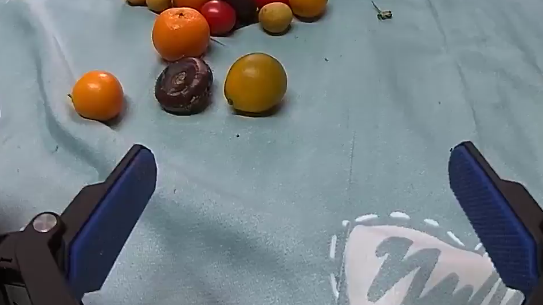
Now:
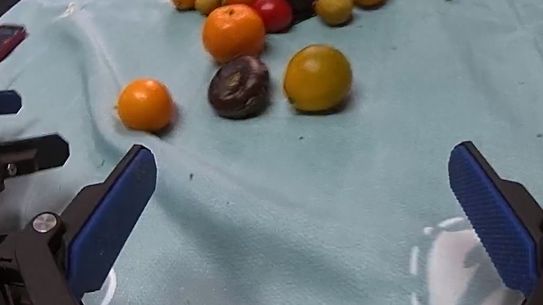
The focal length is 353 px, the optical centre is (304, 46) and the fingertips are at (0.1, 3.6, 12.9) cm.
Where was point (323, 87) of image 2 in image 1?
[260, 92]
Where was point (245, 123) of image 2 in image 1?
[188, 119]
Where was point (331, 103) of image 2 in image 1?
[265, 106]
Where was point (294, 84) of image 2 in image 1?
[234, 87]
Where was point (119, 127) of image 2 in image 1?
[74, 116]
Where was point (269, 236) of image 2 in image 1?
[210, 220]
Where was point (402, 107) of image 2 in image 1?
[328, 115]
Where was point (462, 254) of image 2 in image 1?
[375, 245]
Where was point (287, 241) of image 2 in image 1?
[225, 225]
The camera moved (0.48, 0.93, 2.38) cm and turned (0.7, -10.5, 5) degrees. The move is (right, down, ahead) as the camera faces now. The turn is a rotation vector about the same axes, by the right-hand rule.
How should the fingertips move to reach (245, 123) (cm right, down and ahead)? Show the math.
In image 1: (188, 119)
Lens distortion: too large to triangulate
Estimated depth ~ 20.6 cm
Right of the camera = (x - centre x) * depth / focal length = (245 - 304) * 20.6 / 353 = -3.4 cm
Down from the camera = (y - centre y) * depth / focal length = (123 - 46) * 20.6 / 353 = 4.5 cm
From the fingertips = (right, down, depth) - fingertips = (-3.4, 4.5, 20.6) - (0.1, 3.6, 12.9) = (-3.5, 0.9, 7.7) cm
If I closed now, would that point be between the fingertips? no
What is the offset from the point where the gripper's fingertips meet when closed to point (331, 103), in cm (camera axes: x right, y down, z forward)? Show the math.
In image 1: (265, 106)
Lens distortion: small
Without the rotation = (265, 106) rotated by (-0.7, 10.5, -5) degrees = (335, 111)
Shift in y = 111 - 103 = 8 px, too small to triangulate
Estimated depth ~ 19.7 cm
Right of the camera = (x - centre x) * depth / focal length = (331 - 304) * 19.7 / 353 = 1.5 cm
Down from the camera = (y - centre y) * depth / focal length = (103 - 46) * 19.7 / 353 = 3.2 cm
From the fingertips = (right, down, depth) - fingertips = (1.5, 3.2, 19.7) - (0.1, 3.6, 12.9) = (1.4, -0.4, 6.8) cm
If I closed now, would that point be between the fingertips? no
